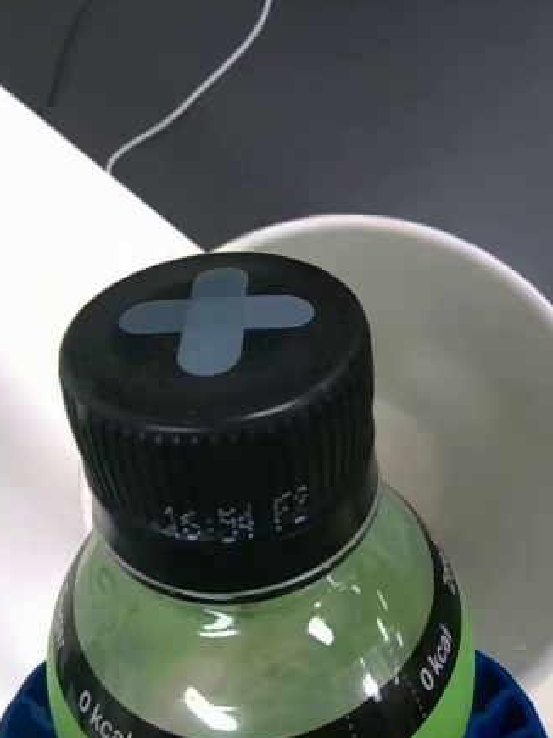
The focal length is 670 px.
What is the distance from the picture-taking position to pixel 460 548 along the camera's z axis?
379 mm

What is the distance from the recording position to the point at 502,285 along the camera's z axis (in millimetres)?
271

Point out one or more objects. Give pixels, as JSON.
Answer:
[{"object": "black cap", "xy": [224, 382]}]

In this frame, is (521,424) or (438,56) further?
(438,56)

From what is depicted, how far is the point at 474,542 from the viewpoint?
1.193ft

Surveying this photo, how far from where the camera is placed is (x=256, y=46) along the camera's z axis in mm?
1417

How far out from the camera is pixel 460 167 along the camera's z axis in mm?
1315

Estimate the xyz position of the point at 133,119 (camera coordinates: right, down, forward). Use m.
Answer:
(-0.291, -0.504, 1.405)

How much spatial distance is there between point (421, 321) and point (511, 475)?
0.295ft

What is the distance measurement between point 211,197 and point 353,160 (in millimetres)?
286

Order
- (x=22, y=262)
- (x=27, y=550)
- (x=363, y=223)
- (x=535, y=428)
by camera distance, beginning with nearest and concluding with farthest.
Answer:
1. (x=363, y=223)
2. (x=535, y=428)
3. (x=27, y=550)
4. (x=22, y=262)

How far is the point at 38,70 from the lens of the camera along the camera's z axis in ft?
4.777

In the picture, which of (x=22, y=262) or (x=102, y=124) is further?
(x=102, y=124)

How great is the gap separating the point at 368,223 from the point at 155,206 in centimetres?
114.6

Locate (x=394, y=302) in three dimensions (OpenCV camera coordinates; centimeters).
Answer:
(5.6, -3.1, 32.5)

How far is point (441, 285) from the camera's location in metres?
0.295

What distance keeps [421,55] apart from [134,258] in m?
1.077

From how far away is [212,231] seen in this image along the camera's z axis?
133.1 centimetres
